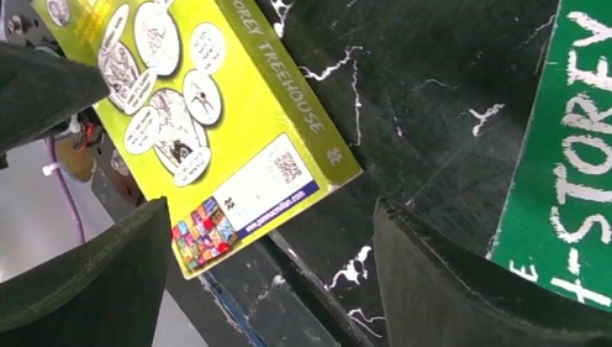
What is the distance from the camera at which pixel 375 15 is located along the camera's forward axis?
0.667ft

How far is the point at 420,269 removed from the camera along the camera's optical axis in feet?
0.34

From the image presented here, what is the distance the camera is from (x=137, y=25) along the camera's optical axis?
0.27 metres

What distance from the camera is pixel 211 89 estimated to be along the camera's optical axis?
0.24 meters

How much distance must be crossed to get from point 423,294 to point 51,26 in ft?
0.99

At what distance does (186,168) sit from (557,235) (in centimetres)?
18.1

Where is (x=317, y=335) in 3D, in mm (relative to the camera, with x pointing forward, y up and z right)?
(308, -91, 6)

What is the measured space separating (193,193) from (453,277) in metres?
0.21

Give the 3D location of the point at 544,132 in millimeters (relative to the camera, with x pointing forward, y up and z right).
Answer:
(153, 12, 67)

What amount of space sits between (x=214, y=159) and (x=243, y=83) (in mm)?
49

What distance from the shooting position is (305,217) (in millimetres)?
273

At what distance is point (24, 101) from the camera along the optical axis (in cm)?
19.2

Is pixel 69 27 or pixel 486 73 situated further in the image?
pixel 69 27

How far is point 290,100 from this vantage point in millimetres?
225

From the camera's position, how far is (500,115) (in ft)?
0.61

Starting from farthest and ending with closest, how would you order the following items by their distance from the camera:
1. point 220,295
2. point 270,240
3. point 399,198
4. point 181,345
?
point 181,345 > point 220,295 > point 270,240 > point 399,198

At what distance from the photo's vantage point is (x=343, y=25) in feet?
0.70

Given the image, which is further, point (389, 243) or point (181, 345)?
point (181, 345)

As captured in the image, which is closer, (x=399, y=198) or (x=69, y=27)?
(x=399, y=198)

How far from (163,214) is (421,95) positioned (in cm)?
11.1

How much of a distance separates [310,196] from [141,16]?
127mm

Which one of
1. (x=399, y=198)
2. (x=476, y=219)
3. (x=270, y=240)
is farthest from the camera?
(x=270, y=240)

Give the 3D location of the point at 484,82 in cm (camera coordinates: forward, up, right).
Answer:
(18.6, 3.2, 6.1)
